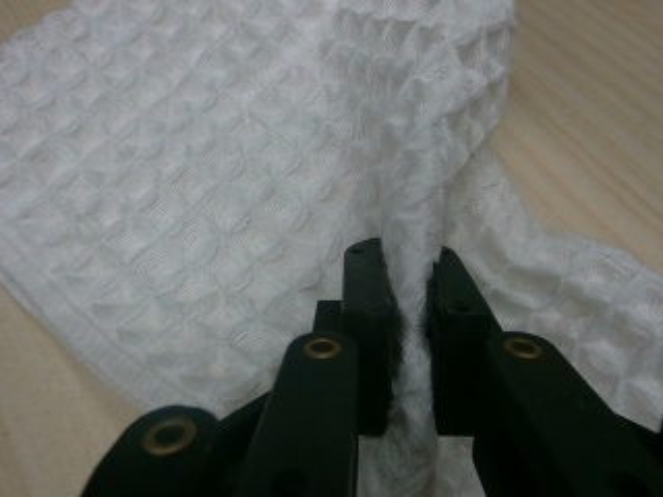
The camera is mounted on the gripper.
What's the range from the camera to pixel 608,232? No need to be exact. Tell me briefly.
Approximately 118 millimeters.
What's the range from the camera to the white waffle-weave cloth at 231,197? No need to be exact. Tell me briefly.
Approximately 127 millimeters.
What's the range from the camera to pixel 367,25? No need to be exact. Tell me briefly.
Approximately 135 millimeters.
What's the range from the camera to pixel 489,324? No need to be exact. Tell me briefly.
Approximately 75 millimeters.
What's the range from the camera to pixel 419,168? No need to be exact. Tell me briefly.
Approximately 97 millimeters.
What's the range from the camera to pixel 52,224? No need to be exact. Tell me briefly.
Approximately 127 millimeters.
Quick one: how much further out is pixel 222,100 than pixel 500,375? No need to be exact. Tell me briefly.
Around 77 millimeters, I think.
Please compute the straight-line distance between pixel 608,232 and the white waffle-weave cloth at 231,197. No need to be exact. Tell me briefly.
About 104 millimeters apart.
